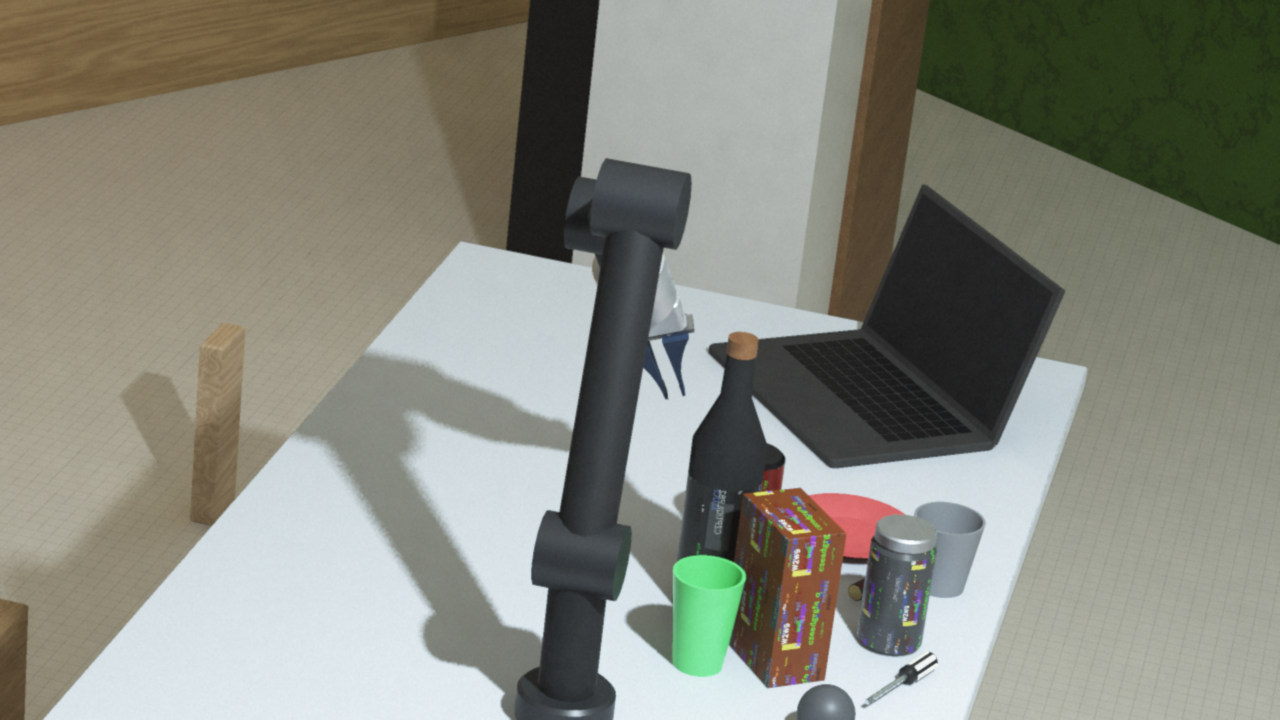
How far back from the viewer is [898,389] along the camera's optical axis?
12.880ft

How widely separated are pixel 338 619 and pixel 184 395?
2481mm

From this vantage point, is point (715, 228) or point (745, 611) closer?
point (745, 611)

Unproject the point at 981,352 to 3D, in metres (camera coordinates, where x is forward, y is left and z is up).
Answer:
(3.871, -0.396, 0.009)

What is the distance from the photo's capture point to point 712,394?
3889 millimetres

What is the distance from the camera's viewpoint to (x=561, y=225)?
6.378 metres

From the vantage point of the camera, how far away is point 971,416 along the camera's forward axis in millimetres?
3866

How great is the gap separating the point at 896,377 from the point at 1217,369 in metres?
2.484

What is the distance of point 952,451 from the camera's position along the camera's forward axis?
12.480ft

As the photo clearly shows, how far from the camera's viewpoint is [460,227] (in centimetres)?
655.5

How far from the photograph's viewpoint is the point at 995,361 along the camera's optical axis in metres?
3.846

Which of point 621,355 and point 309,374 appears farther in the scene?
point 309,374

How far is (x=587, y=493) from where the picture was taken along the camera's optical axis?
10.098 ft

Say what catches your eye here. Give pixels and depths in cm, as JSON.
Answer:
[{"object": "cup", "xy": [952, 544], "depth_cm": 345.2}]

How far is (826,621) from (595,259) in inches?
16.78

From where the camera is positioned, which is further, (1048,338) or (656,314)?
(1048,338)

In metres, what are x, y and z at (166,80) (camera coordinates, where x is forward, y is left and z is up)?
(7.043, 0.999, 0.590)

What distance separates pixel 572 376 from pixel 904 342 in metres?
0.412
